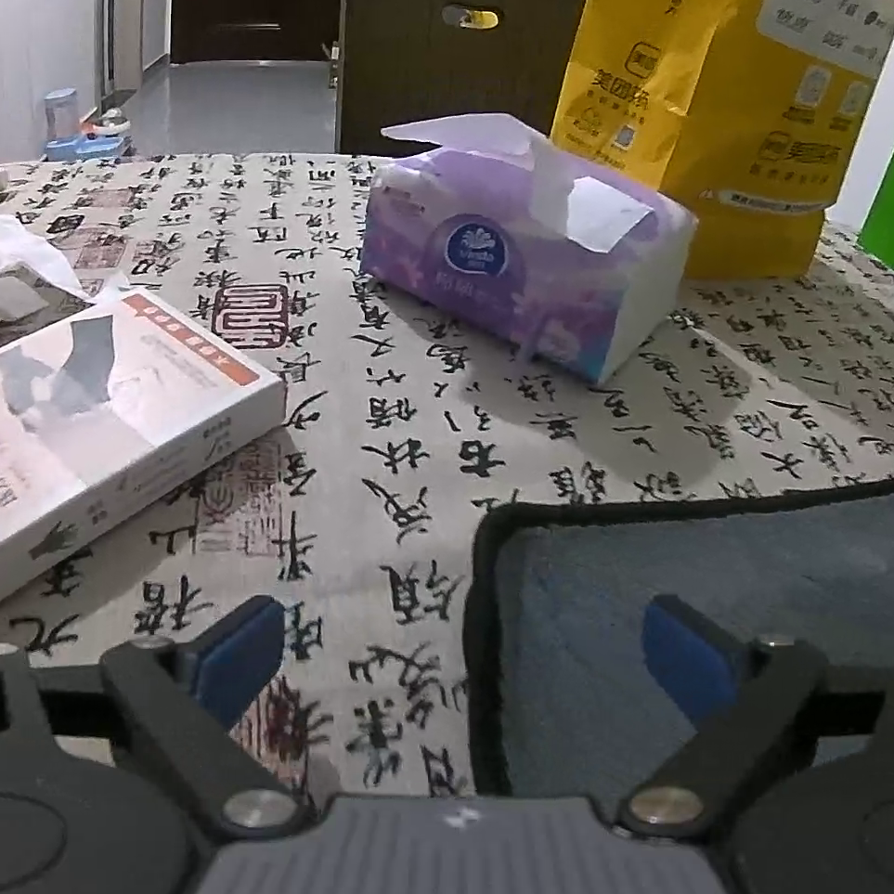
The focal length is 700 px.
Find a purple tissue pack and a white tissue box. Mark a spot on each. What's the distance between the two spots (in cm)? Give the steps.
Purple tissue pack: at (534, 242), depth ≈ 26.7 cm
White tissue box: at (29, 451), depth ≈ 18.4 cm
Gap across the image ≈ 18.1 cm
Depth gap = 26.7 - 18.4 = 8.3 cm
Straight-line distance = sqrt(gap across the image^2 + depth gap^2) = sqrt(18.1^2 + 8.3^2) = 19.9 cm
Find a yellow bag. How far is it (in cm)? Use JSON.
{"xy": [740, 16], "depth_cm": 27.8}
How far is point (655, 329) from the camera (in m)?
0.343
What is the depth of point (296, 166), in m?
0.449
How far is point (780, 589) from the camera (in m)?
0.202
